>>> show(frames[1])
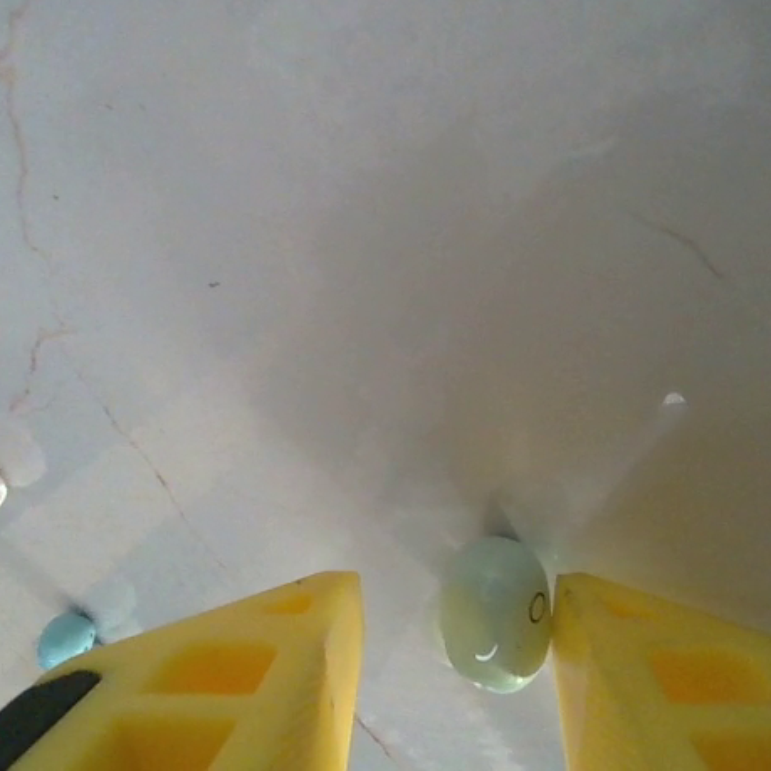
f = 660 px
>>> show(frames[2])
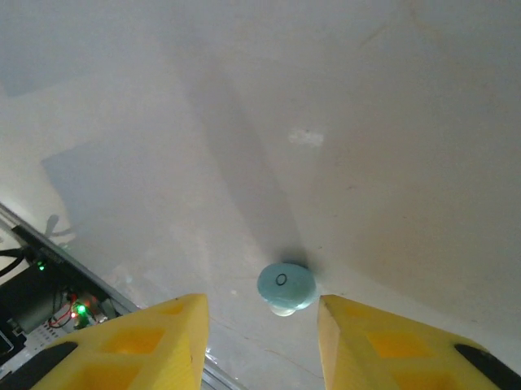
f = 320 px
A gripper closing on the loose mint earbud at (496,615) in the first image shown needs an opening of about 1.6 centimeters.
